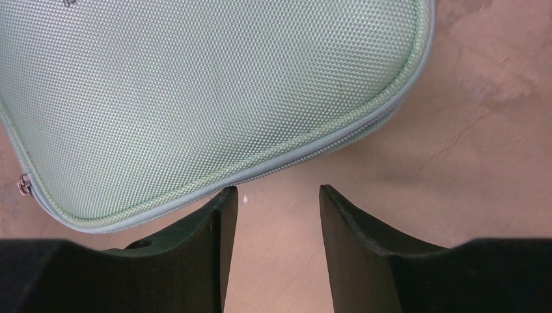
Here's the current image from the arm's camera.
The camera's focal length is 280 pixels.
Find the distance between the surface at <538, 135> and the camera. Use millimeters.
The camera is separated from the surface at <538, 135> by 183 millimeters.
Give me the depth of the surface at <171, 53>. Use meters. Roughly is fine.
From where the picture was taken, the surface at <171, 53> is about 0.14 meters away.
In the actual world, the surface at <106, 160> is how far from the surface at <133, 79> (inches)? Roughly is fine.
The surface at <133, 79> lies at a distance from the surface at <106, 160> of about 2 inches.
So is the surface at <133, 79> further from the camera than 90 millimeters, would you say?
yes
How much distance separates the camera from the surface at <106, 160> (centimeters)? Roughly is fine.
Seen from the camera, the surface at <106, 160> lies at a depth of 15 centimeters.
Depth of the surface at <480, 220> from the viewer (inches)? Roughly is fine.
From where the picture was taken, the surface at <480, 220> is about 8 inches away.
